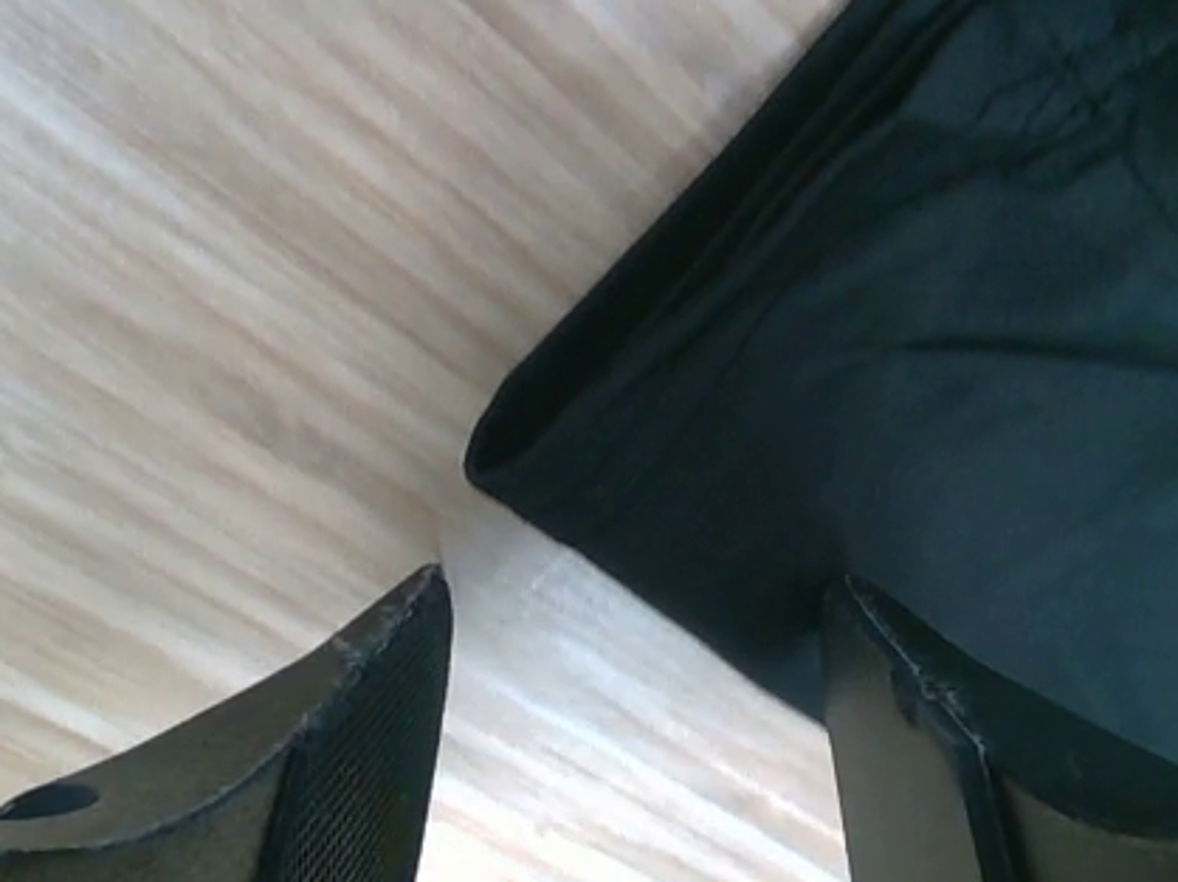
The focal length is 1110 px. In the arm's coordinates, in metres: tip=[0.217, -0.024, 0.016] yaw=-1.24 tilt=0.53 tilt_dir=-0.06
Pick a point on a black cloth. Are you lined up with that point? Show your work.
Black cloth: at (1111, 308)
Going straight down, the gripper lands at: (631, 577)
Offset right in the picture ≈ 0.069 m
Offset up in the picture ≈ 0.034 m
Picture right, in the arm's axes = (cos(yaw), sin(yaw)) = (cos(-1.24), sin(-1.24)) = (0.325, -0.946)
Picture up, in the arm's axes = (-sin(yaw), cos(yaw)) = (0.946, 0.325)
Move = offset right * picture right + offset up * picture up = 0.069 * (0.325, -0.946) + 0.034 * (0.946, 0.325) = (0.055, -0.054) m
Target = tip + move = (0.217, -0.024) + (0.055, -0.054) = (0.272, -0.078) m
Length of the move = sqrt(0.055^2 + (-0.054)^2) = 0.077 m
Lined up (within 0.02 m)? 0.077 >= 0.02, so no
